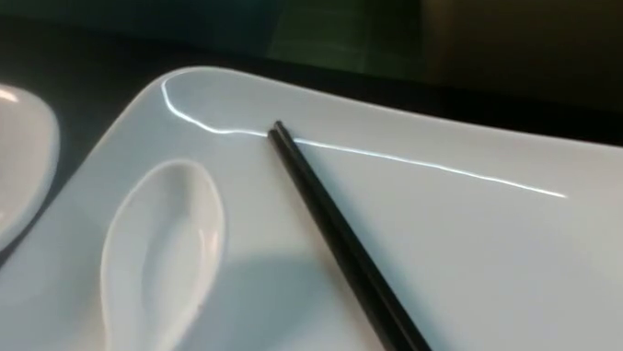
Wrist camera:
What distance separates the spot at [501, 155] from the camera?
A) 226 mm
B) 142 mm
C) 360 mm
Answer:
C
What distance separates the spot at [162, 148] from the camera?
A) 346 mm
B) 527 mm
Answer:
A
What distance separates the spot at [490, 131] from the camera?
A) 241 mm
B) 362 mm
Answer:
B
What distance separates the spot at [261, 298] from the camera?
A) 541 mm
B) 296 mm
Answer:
B
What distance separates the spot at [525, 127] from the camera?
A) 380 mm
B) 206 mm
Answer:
A
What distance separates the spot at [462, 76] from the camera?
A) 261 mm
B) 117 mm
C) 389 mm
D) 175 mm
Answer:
C
